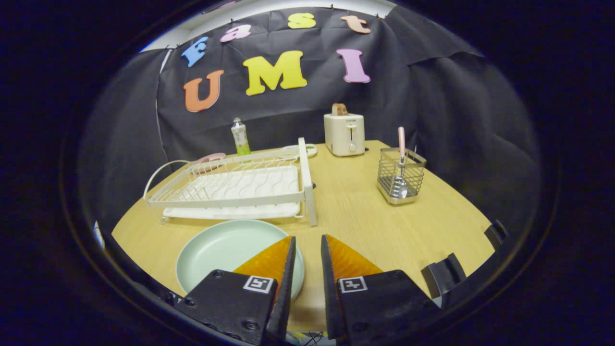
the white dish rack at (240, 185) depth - 408 mm
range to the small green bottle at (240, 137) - 564 mm
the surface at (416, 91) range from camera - 718 mm
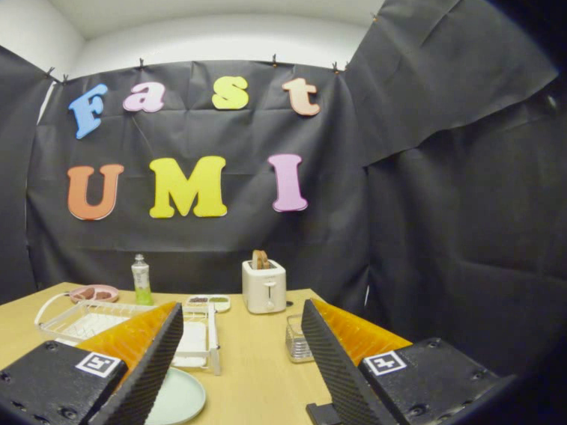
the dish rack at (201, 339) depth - 501 mm
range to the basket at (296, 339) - 435 mm
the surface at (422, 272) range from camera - 788 mm
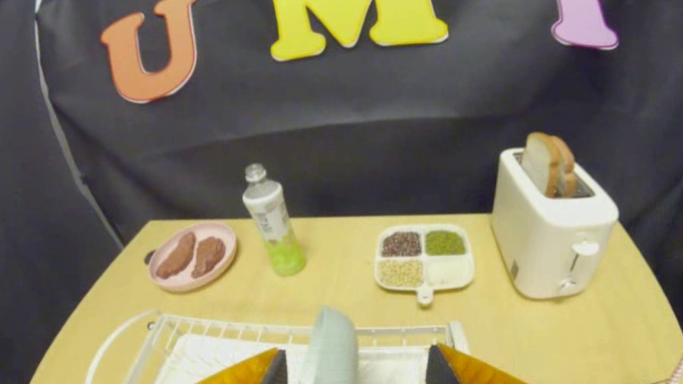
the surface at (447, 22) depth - 538 mm
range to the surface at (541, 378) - 287 mm
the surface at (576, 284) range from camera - 373 mm
